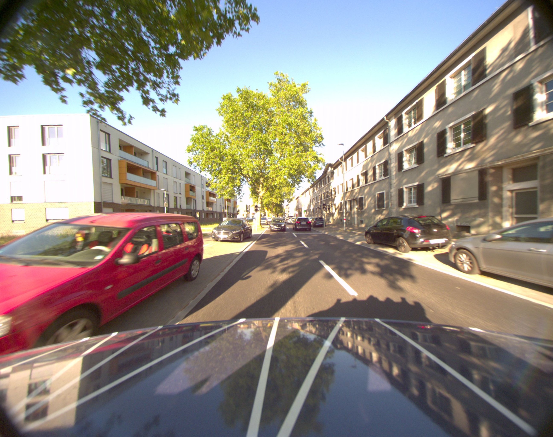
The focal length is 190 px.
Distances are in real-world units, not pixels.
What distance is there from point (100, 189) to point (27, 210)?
7621 mm

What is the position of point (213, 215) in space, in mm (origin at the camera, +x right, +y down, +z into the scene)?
(-19855, -1672, 60109)

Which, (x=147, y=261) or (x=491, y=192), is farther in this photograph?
(x=491, y=192)

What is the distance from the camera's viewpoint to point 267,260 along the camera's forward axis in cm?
769

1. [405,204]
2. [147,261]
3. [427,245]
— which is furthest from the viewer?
[405,204]

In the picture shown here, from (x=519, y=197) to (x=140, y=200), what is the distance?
3629 cm

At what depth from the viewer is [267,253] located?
9.17 meters

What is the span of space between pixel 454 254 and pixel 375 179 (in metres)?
16.0

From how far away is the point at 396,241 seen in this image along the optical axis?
8.10 metres

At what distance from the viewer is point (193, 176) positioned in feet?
151

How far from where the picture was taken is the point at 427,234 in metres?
7.20

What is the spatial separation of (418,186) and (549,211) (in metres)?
6.71

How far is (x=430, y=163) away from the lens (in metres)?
12.3

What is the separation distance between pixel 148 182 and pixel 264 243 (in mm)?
24809

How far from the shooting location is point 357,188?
23.8 metres

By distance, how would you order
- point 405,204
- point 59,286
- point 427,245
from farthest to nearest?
point 405,204, point 427,245, point 59,286

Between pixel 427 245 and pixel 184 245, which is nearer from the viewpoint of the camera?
pixel 184 245

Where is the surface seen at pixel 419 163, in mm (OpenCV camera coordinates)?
(9603, -3877, 13182)

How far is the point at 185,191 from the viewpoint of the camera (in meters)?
41.5

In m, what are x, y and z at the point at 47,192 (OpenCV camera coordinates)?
(-24.83, -2.99, 20.91)

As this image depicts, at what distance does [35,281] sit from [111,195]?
27.4 meters

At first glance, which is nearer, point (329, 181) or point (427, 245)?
point (427, 245)

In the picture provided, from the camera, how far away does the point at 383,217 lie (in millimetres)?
18209
